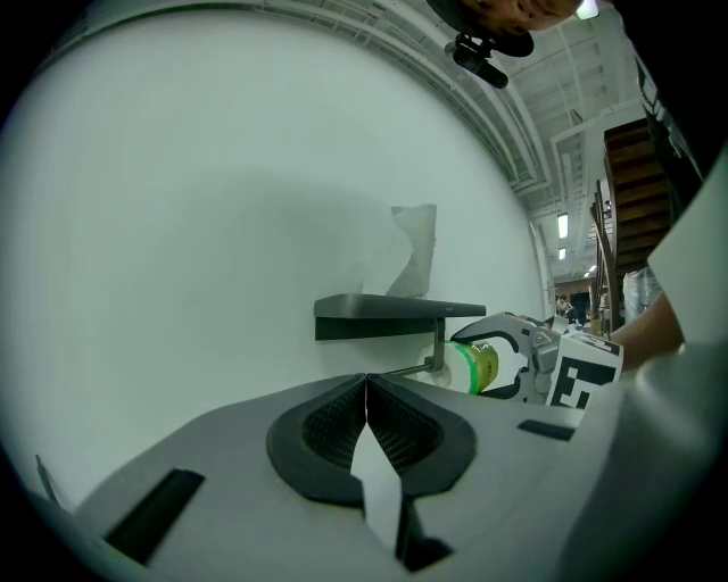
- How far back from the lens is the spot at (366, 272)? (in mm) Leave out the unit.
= 262
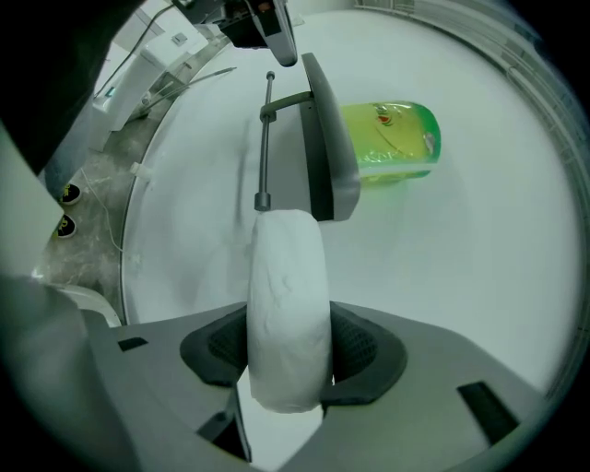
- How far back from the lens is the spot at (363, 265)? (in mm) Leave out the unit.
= 161
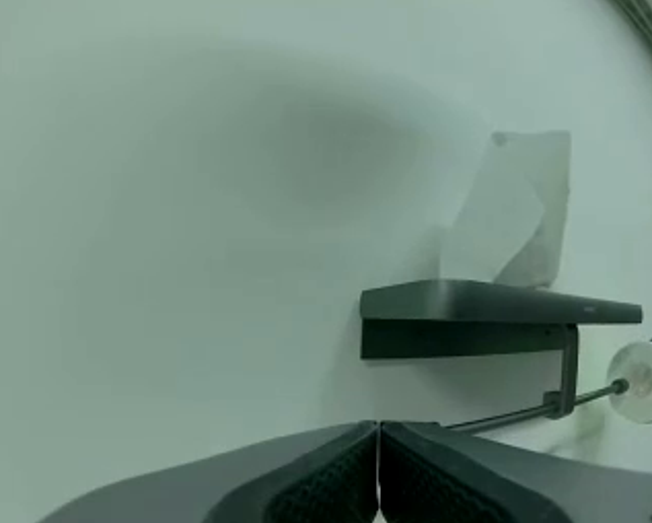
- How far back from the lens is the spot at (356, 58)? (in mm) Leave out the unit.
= 261
